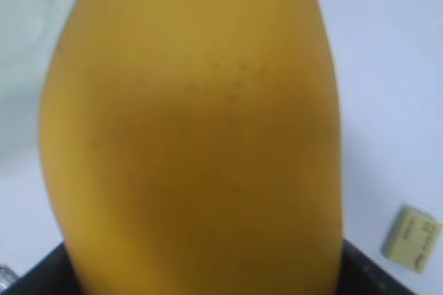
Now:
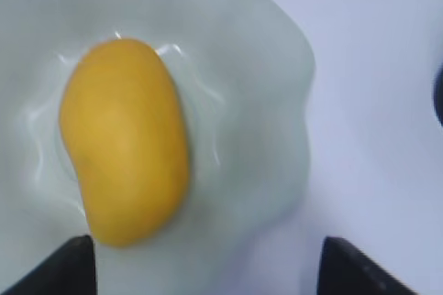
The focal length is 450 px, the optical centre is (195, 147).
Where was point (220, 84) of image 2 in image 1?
out of view
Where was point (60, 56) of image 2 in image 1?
out of view
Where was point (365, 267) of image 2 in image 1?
on the gripper
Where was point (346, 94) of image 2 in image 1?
out of view
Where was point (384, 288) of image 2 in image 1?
on the gripper
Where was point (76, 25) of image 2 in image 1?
out of view
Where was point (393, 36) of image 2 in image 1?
out of view
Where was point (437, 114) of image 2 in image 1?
out of view
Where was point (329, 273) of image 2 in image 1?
on the gripper
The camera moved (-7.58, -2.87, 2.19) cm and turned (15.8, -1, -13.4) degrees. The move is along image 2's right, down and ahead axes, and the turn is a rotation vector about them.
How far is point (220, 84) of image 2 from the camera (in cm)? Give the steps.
In image 1: out of view, so can't triangulate
Depth ≈ 27.7 cm
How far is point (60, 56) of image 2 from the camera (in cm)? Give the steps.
In image 1: out of view, so can't triangulate
Depth ≈ 27.3 cm
